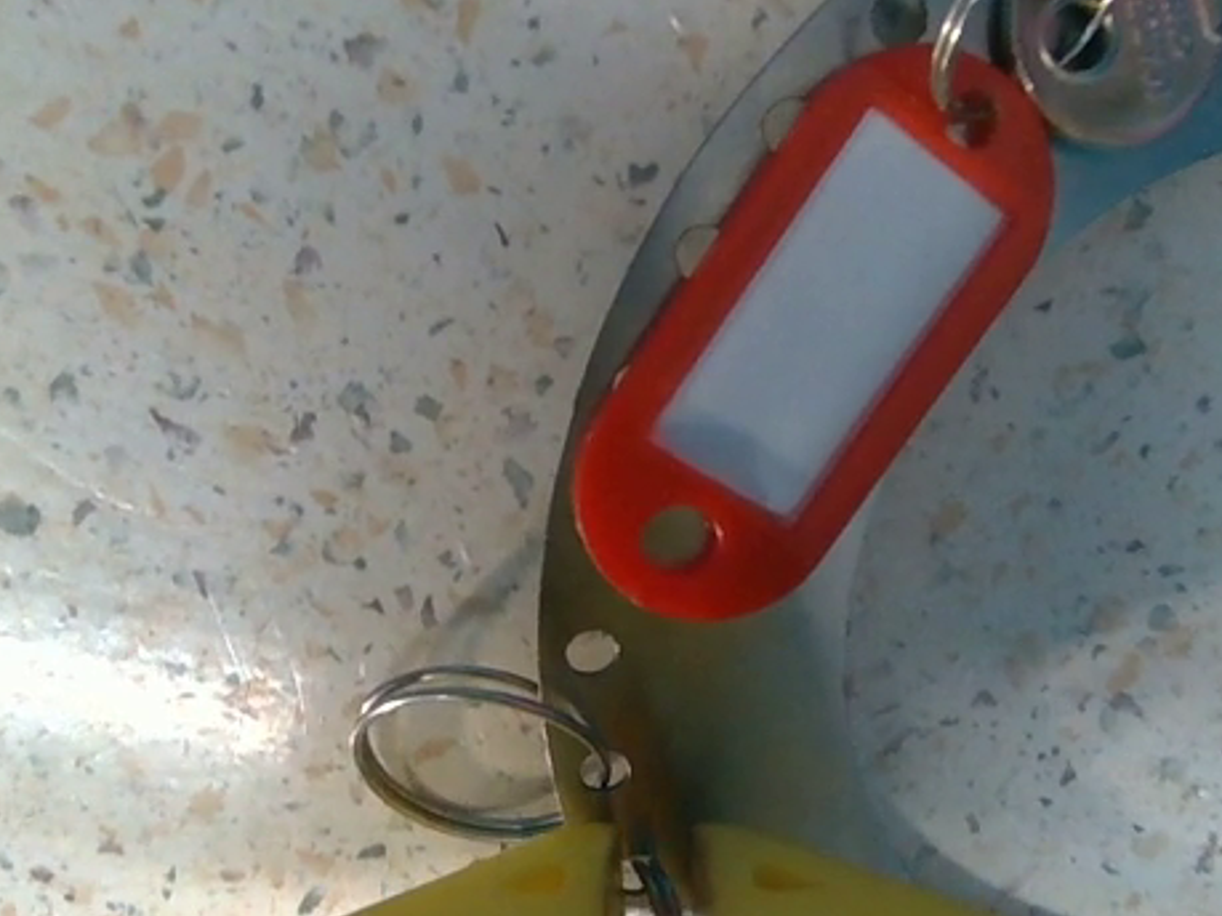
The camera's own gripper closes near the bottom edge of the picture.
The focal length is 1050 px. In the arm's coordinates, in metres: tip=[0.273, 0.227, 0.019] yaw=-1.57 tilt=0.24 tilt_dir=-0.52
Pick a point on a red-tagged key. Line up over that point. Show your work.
Red-tagged key: at (879, 240)
Where the gripper would land: (652, 850)
Gap right in the image ≈ 0.018 m
Gap up in the image ≈ 0.055 m
Image right, in the arm's axes = (cos(yaw), sin(yaw)) = (cos(-1.57), sin(-1.57)) = (0.001, -1.000)
Image up, in the arm's axes = (-sin(yaw), cos(yaw)) = (1.000, 0.001)
Move = gap right × image right + gap up × image up = 0.018 × (0.001, -1.000) + 0.055 × (1.000, 0.001) = (0.055, -0.018) m
Goal = tip + move = (0.273, 0.227) + (0.055, -0.018) = (0.328, 0.209) m
Distance to move = √(0.055² + (-0.018)²) = 0.058 m
Lined up to begin with (within 0.02 m)? 0.058 ≥ 0.02, so no
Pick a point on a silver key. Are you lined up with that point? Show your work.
Silver key: at (1186, 1)
Where the gripper would land: (652, 850)
Gap right in the image ≈ 0.045 m
Gap up in the image ≈ 0.073 m
Image right, in the arm's axes = (cos(yaw), sin(yaw)) = (cos(-1.57), sin(-1.57)) = (0.001, -1.000)
Image up, in the arm's axes = (-sin(yaw), cos(yaw)) = (1.000, 0.001)
Move = gap right × image right + gap up × image up = 0.045 × (0.001, -1.000) + 0.073 × (1.000, 0.001) = (0.073, -0.045) m
Goal = tip + move = (0.273, 0.227) + (0.073, -0.045) = (0.346, 0.182) m
Distance to move = √(0.073² + (-0.045)²) = 0.086 m
Lined up (within 0.02 m)? 0.086 ≥ 0.02, so no
